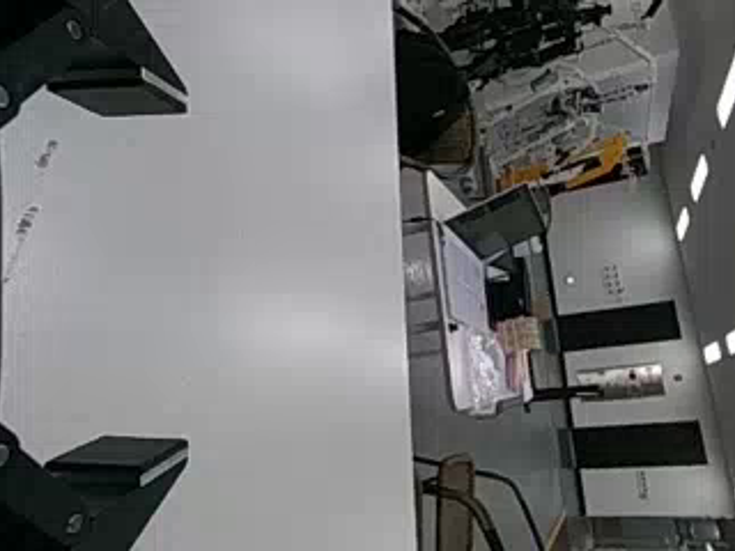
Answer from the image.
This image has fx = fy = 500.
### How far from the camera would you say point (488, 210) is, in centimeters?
122.5 centimeters

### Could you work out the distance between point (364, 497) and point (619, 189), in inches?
368.9 inches

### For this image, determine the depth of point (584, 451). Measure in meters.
8.718 meters

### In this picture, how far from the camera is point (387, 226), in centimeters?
64.6 centimeters

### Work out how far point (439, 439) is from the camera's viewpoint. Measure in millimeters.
3297 millimeters

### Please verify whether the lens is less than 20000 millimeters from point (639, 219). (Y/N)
Y

